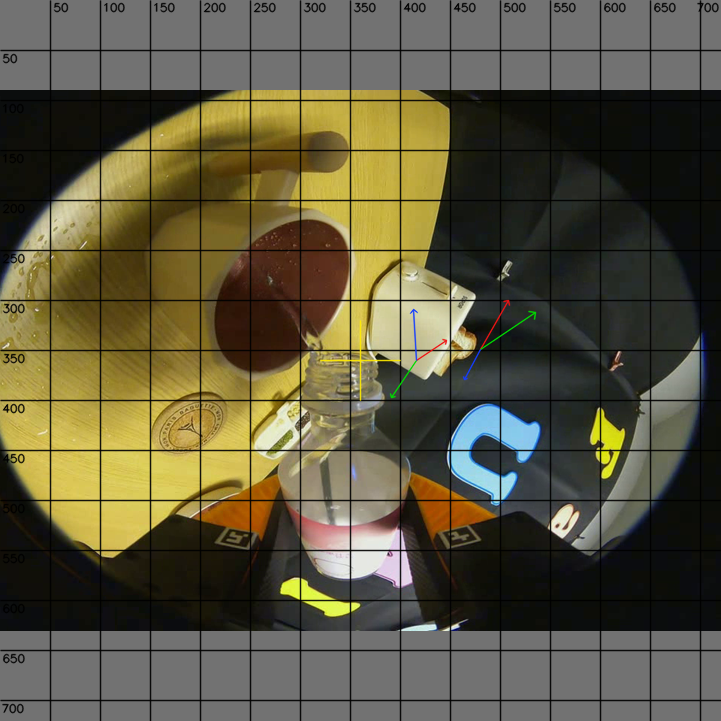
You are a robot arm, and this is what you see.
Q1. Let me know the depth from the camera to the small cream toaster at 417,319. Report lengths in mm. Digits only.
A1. 378

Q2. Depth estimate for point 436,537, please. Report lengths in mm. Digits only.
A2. 64

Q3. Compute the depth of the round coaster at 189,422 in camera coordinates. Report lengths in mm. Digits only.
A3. 191

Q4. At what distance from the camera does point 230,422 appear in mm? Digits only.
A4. 267

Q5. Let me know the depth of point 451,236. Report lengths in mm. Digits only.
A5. 866

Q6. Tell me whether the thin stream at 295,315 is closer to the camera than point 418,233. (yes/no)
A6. yes

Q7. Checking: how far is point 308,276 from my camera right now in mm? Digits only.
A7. 113

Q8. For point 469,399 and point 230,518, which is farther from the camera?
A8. point 469,399

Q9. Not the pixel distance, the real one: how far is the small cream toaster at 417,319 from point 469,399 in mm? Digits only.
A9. 422

